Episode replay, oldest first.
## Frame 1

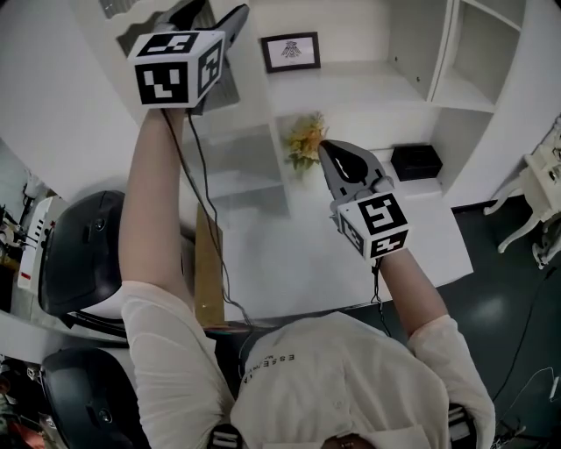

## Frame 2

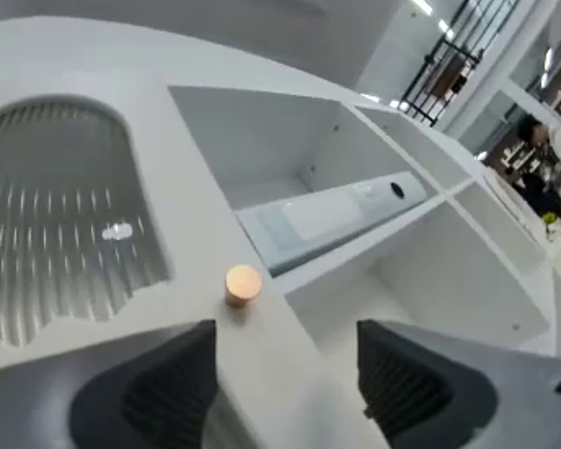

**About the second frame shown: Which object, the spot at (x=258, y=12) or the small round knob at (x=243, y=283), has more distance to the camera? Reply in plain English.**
Depth comparison of the spot at (x=258, y=12) and the small round knob at (x=243, y=283): the farther is the spot at (x=258, y=12).

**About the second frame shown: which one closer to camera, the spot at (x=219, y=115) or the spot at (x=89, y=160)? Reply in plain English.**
Of the spot at (x=219, y=115) and the spot at (x=89, y=160), the one in front from the camera's view is the spot at (x=89, y=160).

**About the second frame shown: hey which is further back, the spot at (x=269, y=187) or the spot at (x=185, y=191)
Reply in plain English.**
Measured from the camera, the farther of the spot at (x=269, y=187) and the spot at (x=185, y=191) is the spot at (x=269, y=187).

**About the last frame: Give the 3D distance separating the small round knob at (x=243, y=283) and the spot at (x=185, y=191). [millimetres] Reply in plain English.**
Between the small round knob at (x=243, y=283) and the spot at (x=185, y=191), the distance is 95mm.

